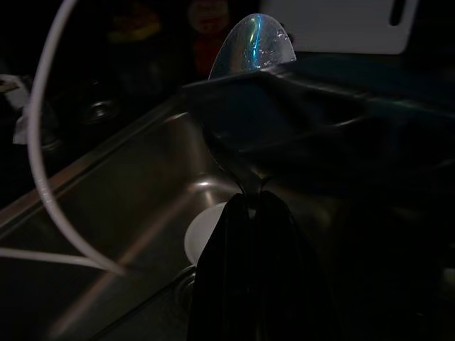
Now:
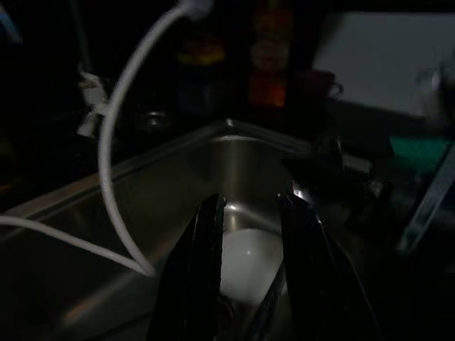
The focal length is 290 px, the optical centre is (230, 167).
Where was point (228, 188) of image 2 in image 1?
[196, 165]
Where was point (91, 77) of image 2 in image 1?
[9, 78]
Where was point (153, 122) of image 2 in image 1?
[100, 113]
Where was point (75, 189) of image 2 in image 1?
[24, 203]
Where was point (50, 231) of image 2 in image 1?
[5, 253]
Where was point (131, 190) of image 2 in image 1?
[88, 190]
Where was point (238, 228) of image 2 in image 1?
[215, 203]
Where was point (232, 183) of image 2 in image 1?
[199, 160]
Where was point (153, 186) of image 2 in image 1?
[112, 181]
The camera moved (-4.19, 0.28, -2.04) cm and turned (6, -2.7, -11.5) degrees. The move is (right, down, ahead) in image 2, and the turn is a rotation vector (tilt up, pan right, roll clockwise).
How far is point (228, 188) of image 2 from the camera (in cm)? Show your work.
In image 1: (196, 165)
Lens distortion: small
Without the rotation = (196, 165) rotated by (-6, 2.7, 11.5) degrees = (208, 190)
Disparity in x = 208 - 228 = -20 px
Pixels from centre = 208 - 230 = -22 px
Depth = (focal length · move right - pixels from centre · move ahead) / disparity = (290 · (-4.19) - (-22) · (-2.04)) / (-20) = (-1215.1 - 44.88) / (-20) = -1259.98 / (-20) = 63.0 cm
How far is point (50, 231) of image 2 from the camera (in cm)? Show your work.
In image 1: (5, 253)
Lens distortion: small
Without the rotation = (5, 253) rotated by (-6, 2.7, 11.5) degrees = (5, 237)
Disparity in x = 5 - 50 = -45 px
Pixels from centre = 5 - 230 = -225 px
Depth = (focal length · move right - pixels from centre · move ahead) / disparity = (290 · (-4.19) - (-225) · (-2.04)) / (-45) = (-1215.1 - 459) / (-45) = -1674.1 / (-45) = 37.2 cm
